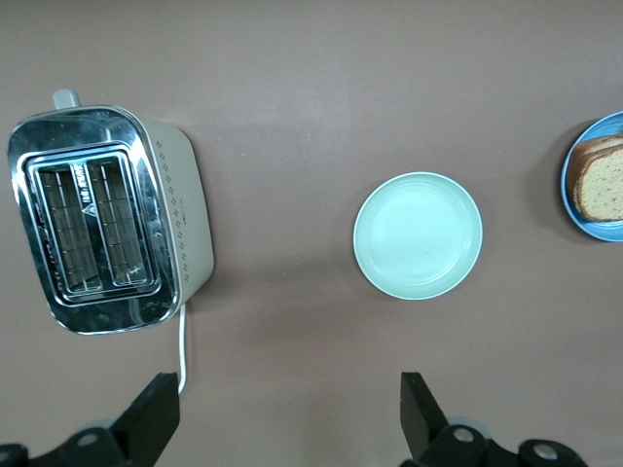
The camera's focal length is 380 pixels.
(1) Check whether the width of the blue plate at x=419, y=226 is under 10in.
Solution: yes
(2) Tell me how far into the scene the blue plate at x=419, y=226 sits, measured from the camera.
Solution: 23.3in
